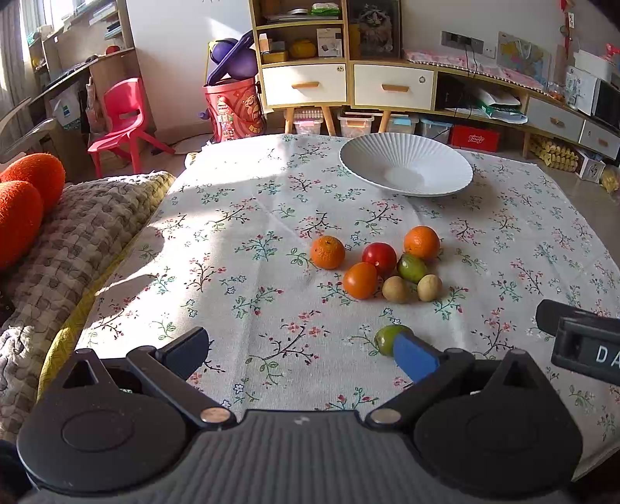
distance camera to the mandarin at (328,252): 295 mm
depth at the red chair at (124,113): 1144 mm
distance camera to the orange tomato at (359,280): 271 mm
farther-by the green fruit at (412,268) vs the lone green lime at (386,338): 54 mm
